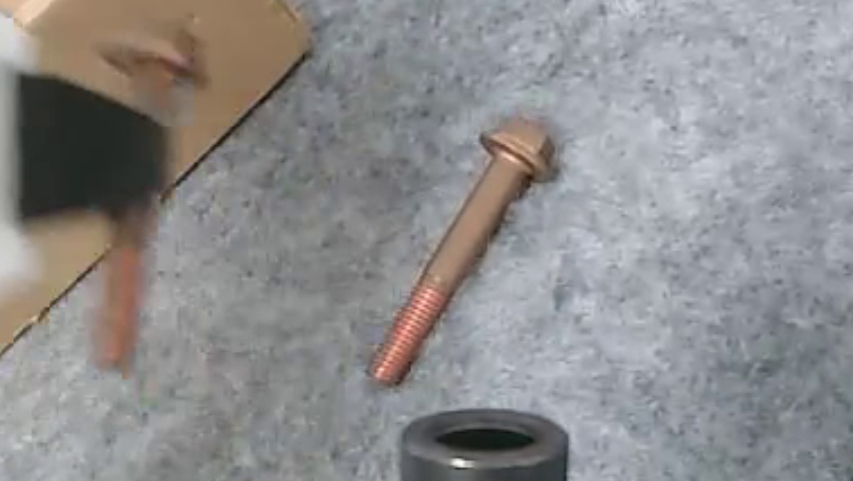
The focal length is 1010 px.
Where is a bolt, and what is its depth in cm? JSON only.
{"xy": [522, 147], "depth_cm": 25.6}
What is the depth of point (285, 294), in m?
0.281
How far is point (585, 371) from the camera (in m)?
0.245
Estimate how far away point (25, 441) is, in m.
0.293
